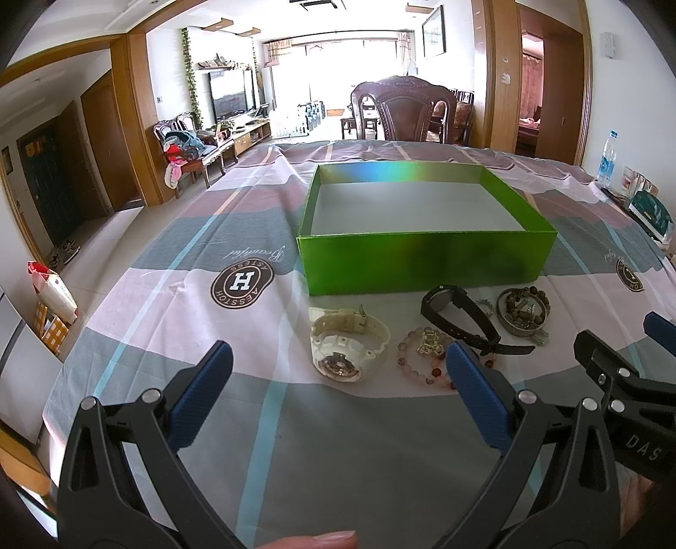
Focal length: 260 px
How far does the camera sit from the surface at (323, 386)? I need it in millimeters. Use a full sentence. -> The surface at (323, 386) sits 192 millimeters from the camera.
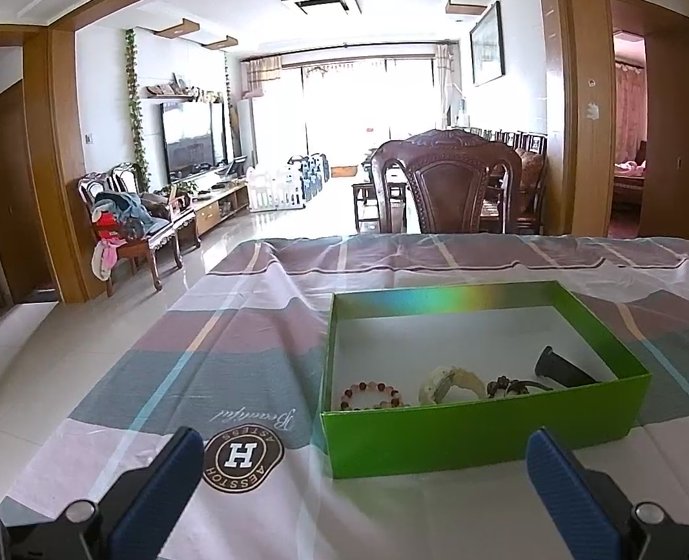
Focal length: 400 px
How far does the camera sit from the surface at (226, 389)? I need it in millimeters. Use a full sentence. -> The surface at (226, 389) sits 414 millimeters from the camera.
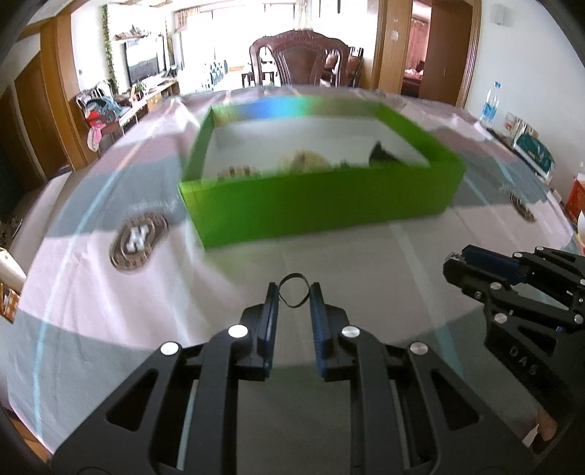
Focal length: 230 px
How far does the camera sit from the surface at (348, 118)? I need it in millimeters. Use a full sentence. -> The surface at (348, 118) sits 327 millimeters from the camera.
